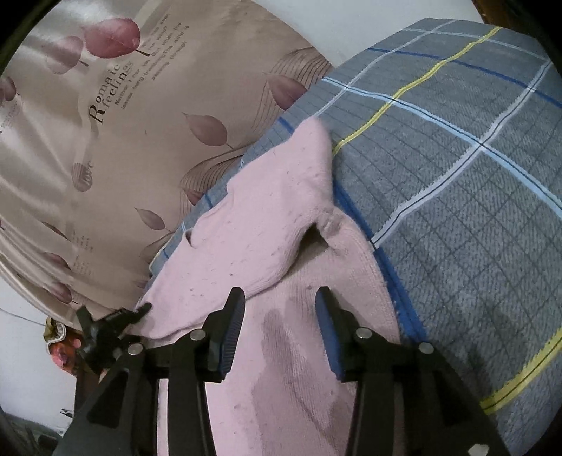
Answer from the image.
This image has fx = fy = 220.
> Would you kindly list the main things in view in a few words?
Pink cloth, grey checked fabric, leaf-patterned fabric, black gripper fingers
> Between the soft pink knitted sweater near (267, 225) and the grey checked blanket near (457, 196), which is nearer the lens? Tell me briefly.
The grey checked blanket, I think.
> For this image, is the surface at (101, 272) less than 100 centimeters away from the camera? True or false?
true
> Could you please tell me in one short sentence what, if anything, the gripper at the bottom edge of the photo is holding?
The gripper's black fingers are open and do not appear to be holding anything.
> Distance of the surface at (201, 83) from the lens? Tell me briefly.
Roughly 26.7 centimeters.
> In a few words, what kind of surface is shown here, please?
A soft, fabric-covered surface
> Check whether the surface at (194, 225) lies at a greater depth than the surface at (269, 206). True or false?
true
